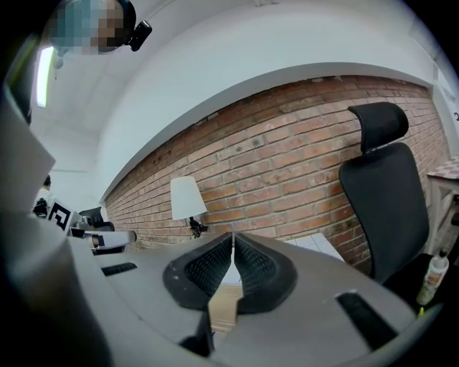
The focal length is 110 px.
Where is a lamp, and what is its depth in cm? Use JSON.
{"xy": [187, 203], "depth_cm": 41.9}
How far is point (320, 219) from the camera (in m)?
0.372
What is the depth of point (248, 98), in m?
0.483
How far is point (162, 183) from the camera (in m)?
0.686
